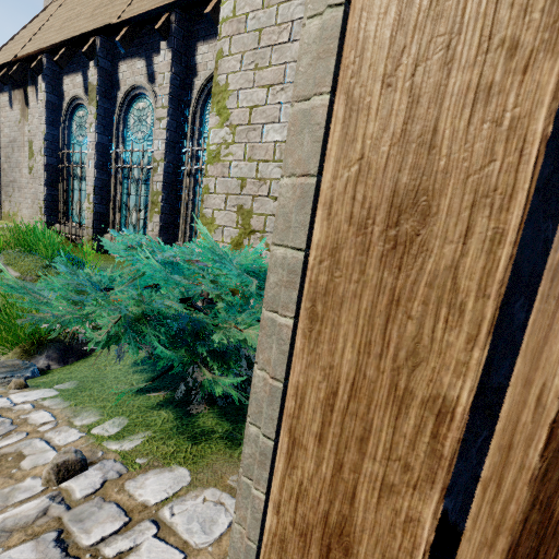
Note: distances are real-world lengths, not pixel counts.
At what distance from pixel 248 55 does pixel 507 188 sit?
4.20 meters

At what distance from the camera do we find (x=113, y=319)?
2.19 metres

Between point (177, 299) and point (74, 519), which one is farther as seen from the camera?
point (177, 299)

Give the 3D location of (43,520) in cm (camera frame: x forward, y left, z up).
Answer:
(145, 109, -111)

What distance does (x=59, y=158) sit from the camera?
38.5ft

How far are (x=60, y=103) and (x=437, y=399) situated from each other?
14.5 meters

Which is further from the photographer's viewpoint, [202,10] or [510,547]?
[202,10]

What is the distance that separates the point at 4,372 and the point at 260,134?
368 cm

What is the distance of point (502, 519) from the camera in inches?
21.3

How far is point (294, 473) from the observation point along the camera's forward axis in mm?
817

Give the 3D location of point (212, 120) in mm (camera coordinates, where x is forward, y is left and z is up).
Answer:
(4345, 830, 1909)

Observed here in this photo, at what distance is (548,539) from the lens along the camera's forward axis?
1.73 feet

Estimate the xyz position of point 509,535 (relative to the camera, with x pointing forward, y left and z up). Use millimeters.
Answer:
(529, -346, -389)

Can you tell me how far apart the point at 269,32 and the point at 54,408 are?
4173mm

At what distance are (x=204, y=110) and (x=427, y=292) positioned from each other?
8.93 meters

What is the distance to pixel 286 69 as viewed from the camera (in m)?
3.79

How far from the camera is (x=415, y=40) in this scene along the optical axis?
26.1 inches

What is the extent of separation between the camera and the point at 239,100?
411 cm

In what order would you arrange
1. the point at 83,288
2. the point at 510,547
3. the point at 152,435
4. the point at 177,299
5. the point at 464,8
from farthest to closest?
the point at 83,288 > the point at 177,299 > the point at 152,435 > the point at 464,8 > the point at 510,547

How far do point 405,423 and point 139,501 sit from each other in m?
1.56

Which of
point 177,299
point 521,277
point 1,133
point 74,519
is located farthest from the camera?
point 1,133

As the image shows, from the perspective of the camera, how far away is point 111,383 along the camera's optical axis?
3.08 meters

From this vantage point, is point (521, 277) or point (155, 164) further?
point (155, 164)
